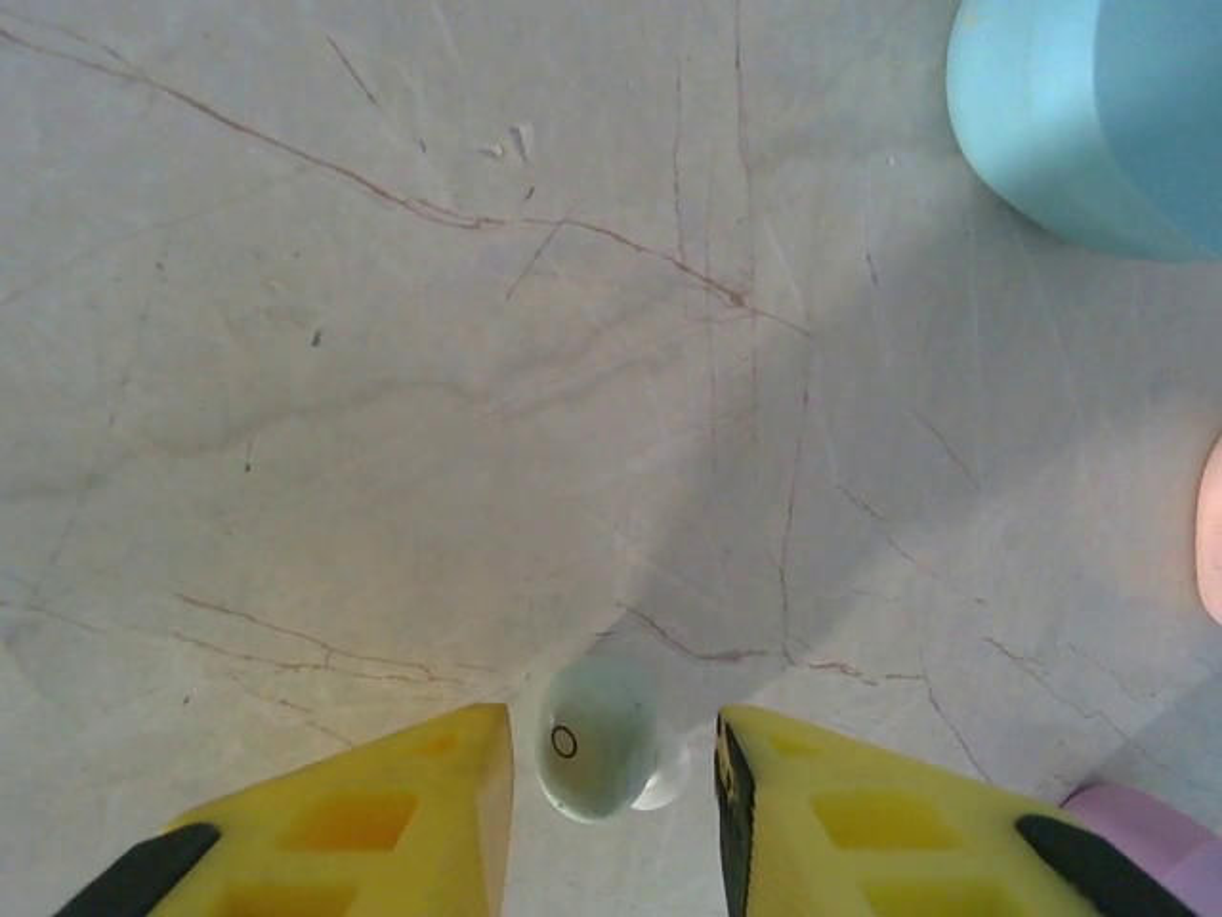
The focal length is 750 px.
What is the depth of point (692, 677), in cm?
11.3
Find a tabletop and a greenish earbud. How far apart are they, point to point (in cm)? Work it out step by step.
Tabletop: pixel (382, 383), depth ≈ 8.3 cm
Greenish earbud: pixel (589, 749), depth ≈ 9.8 cm
Difference in the image plane ≈ 5.2 cm
Depth difference = 9.8 - 8.3 = 1.5 cm
Total distance = sqrt(difference in the image plane^2 + depth difference^2) = sqrt(5.2^2 + 1.5^2) = 5.4 cm
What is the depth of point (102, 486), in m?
0.07
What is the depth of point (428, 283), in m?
0.08
